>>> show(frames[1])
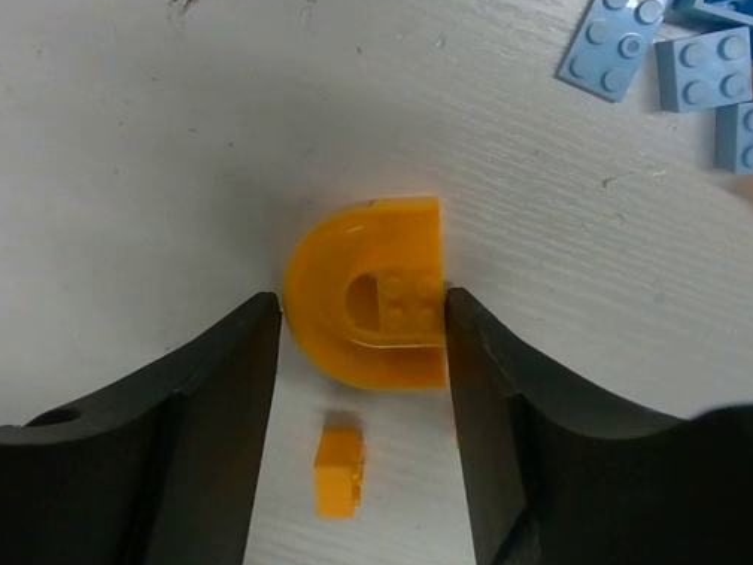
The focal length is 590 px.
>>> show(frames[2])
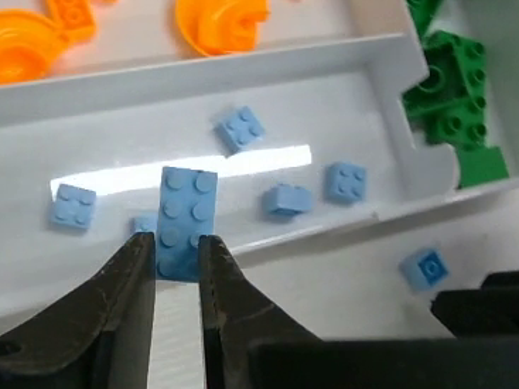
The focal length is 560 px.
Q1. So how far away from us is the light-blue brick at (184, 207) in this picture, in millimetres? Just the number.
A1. 154

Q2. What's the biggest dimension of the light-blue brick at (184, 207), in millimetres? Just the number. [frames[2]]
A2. 31

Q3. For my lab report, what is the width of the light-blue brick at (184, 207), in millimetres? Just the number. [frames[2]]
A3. 15

